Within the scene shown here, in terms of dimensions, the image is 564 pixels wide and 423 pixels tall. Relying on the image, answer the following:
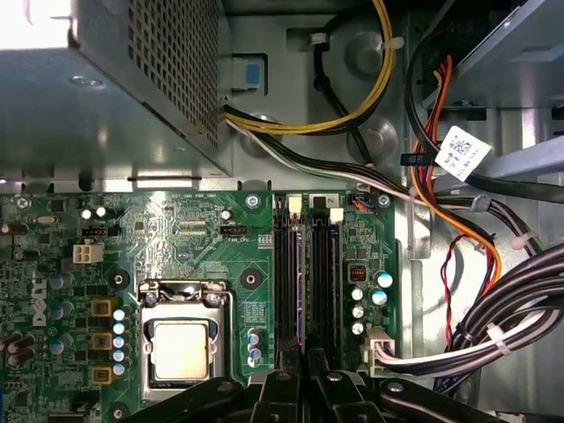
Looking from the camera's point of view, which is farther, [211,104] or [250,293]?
[250,293]

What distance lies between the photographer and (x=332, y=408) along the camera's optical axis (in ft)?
0.277

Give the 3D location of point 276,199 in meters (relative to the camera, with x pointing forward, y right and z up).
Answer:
(0.190, -0.002, 0.008)

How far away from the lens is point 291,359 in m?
0.126

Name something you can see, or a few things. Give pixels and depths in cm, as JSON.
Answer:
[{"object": "end latches", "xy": [294, 204], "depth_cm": 18.0}, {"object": "motherboard", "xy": [176, 230], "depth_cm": 19.6}, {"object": "CPU socket", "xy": [180, 349], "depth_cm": 18.7}]

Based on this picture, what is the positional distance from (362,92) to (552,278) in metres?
0.134

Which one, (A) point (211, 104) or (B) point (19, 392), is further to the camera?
(B) point (19, 392)

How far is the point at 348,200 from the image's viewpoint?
191 mm

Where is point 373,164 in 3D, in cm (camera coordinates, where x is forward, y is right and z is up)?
(19.8, 5.3, 2.9)

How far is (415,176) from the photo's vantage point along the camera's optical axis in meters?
0.171

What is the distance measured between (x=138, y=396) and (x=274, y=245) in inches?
4.46

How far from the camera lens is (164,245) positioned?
0.196 m

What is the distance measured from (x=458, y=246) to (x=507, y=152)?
0.060 m

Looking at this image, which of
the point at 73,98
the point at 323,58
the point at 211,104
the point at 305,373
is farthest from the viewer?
the point at 323,58

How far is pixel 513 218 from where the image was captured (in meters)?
0.154

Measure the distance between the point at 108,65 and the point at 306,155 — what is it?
14.1cm

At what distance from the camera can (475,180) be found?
0.121 meters

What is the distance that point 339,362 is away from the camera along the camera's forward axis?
184 mm
